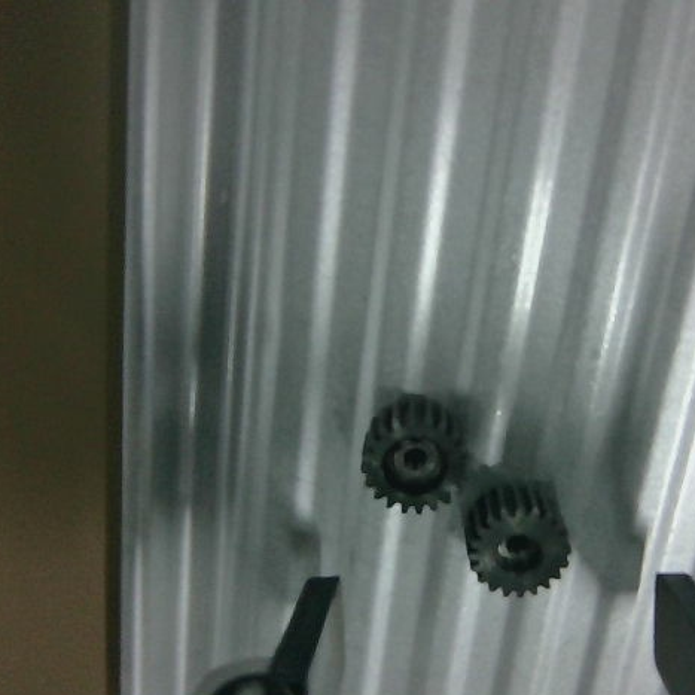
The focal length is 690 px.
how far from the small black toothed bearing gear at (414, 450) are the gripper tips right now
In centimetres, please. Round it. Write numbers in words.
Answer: five centimetres
